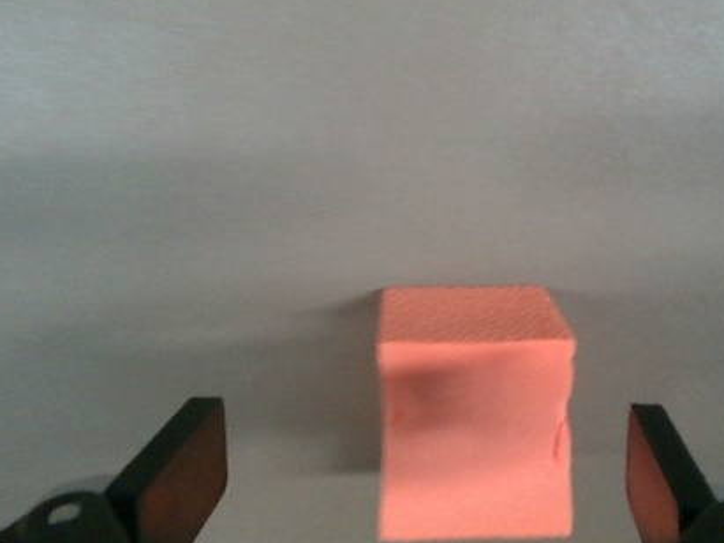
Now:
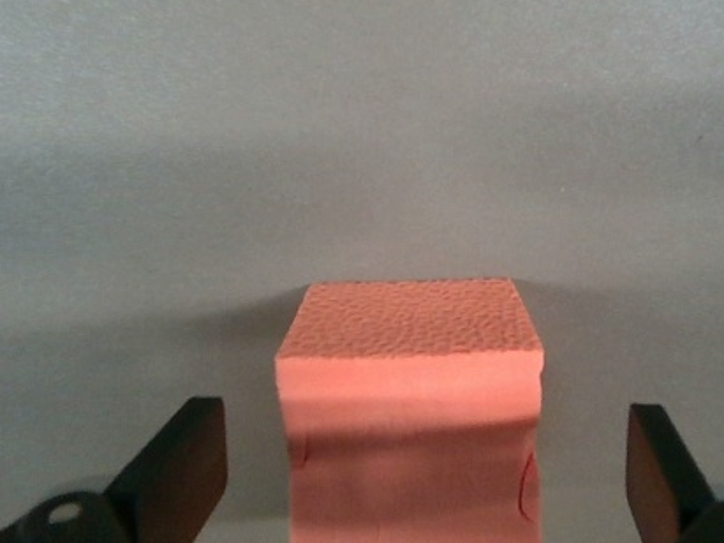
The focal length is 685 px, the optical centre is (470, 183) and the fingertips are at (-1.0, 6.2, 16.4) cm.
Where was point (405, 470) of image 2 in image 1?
[470, 432]
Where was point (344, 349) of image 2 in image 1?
[426, 338]
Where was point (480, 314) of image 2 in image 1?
[523, 312]
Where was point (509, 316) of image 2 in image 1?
[546, 314]
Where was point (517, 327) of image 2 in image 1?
[553, 322]
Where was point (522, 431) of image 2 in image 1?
[556, 403]
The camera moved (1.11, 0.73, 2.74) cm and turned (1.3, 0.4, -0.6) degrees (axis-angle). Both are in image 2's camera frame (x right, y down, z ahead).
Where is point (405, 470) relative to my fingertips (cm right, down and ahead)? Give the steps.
Match in image 1: (470, 432)
Lens distortion: small
Without the rotation = (470, 432) rotated by (-1.3, -0.4, 0.6) degrees = (462, 450)
Disparity in x = 462 − 405 = 57 px
Pixels from centre = 462 − 470 = -8 px
Depth = (focal length × move right − pixels from centre × move ahead) / disparity = (685 × 1.11 − (-8) × 2.74) / 57 = (760.35 − (-21.92)) / 57 = 782.27 / 57 = 13.7 cm
Right of the camera = (x − centre x) × depth / focal length = (405 − 470) × 13.7 / 685 = -1.3 cm
Down from the camera = (y − centre y) × depth / focal length = (470 − 183) × 13.7 / 685 = 5.7 cm
Offset = (right, down, depth) − fingertips = (-1.3, 5.7, 13.7) − (-1.0, 6.2, 16.4) = (-0.3, -0.5, -2.7) cm
Between the fingers? maybe
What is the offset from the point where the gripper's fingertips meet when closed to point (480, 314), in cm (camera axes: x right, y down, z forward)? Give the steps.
Match in image 1: (523, 312)
Lens distortion: small
Without the rotation = (523, 312) rotated by (-1.3, -0.4, 0.6) degrees = (517, 329)
Disparity in x = 517 − 480 = 37 px
Pixels from centre = 517 − 470 = 47 px
Depth = (focal length × move right − pixels from centre × move ahead) / disparity = (685 × 1.11 − 47 × 2.74) / 37 = (760.35 − 128.78) / 37 = 631.57 / 37 = 17.1 cm
Right of the camera = (x − centre x) × depth / focal length = (480 − 470) × 17.1 / 685 = 0.2 cm
Down from the camera = (y − centre y) × depth / focal length = (314 − 183) × 17.1 / 685 = 3.3 cm
Offset = (right, down, depth) − fingertips = (0.2, 3.3, 17.1) − (-1.0, 6.2, 16.4) = (1.2, -2.9, 0.7) cm
Between the fingers? no
